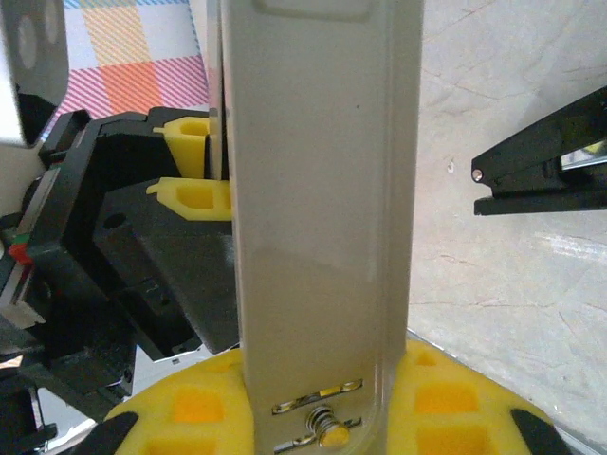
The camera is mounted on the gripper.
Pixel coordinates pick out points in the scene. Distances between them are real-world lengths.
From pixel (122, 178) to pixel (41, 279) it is 52 mm.
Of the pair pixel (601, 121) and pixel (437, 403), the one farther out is pixel (601, 121).
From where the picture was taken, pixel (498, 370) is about 273 mm away.
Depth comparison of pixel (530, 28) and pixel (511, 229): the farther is pixel (511, 229).
